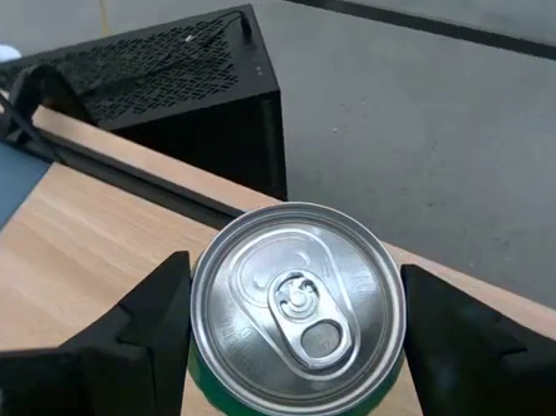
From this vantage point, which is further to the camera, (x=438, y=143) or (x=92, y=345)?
(x=438, y=143)

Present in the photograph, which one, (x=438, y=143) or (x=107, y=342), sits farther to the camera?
(x=438, y=143)

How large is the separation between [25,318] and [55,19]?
1.978 meters

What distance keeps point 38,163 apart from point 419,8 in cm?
164.7

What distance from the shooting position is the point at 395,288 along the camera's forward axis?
0.095m

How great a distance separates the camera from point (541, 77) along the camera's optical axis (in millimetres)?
1347

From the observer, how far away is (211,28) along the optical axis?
2.582 ft

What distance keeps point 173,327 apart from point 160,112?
67.0 cm

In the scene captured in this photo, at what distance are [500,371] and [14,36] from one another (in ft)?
7.228

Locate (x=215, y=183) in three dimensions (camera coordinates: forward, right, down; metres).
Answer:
(0.295, -0.046, -0.018)

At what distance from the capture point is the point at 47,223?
259 mm

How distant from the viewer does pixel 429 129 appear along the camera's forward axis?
1277 millimetres

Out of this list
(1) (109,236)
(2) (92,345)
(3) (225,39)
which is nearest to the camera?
(2) (92,345)

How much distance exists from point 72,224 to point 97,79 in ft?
1.883

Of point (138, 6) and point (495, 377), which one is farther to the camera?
point (138, 6)

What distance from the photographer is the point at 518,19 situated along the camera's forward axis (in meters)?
1.528

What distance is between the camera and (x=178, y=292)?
3.24 inches

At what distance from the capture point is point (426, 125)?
1287 millimetres

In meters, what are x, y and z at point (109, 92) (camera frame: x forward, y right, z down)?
(0.718, -0.304, -0.209)

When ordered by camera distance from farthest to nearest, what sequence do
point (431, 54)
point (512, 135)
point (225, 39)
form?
point (431, 54)
point (512, 135)
point (225, 39)

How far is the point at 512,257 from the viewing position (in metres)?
1.061

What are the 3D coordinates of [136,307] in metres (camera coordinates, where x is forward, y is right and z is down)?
(0.074, -0.026, 0.019)
